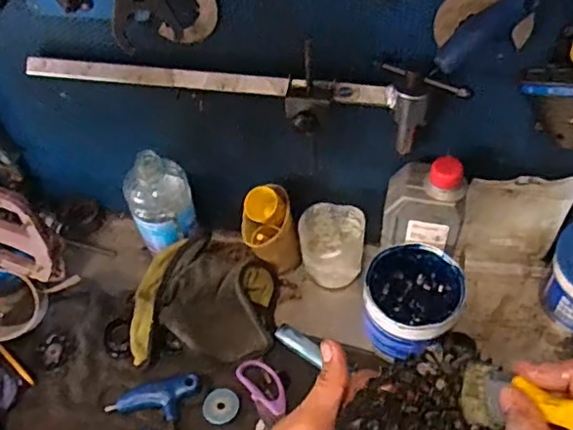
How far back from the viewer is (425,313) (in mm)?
644

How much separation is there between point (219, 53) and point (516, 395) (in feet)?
1.282

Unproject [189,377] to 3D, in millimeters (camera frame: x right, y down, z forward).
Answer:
(-103, 173, 626)

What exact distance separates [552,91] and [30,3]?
18.57 inches

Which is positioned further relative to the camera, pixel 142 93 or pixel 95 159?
pixel 95 159

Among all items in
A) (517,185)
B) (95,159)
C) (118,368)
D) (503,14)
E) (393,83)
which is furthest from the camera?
(95,159)

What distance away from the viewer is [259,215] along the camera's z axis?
27.02 inches

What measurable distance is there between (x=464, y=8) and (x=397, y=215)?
0.216 m

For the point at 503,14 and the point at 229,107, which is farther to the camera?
the point at 229,107

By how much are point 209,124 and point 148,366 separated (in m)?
0.276

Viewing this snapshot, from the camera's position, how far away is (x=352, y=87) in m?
0.545

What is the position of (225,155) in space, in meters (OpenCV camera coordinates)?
(-0.069, -0.066, 0.661)

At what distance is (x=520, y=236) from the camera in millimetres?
675

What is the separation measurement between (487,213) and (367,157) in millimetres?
153

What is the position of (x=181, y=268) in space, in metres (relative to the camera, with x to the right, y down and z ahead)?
(-0.124, 0.063, 0.692)

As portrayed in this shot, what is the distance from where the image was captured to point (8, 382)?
2.068 feet

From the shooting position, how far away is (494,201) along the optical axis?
0.639m

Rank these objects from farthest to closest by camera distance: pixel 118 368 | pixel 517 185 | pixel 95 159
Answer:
pixel 95 159 > pixel 118 368 > pixel 517 185

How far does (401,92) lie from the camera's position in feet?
1.761

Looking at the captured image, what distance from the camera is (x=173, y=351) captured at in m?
0.669

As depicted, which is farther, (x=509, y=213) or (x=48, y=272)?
(x=509, y=213)

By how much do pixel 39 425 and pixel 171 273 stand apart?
0.694ft

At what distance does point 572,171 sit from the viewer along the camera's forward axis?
1.888 feet
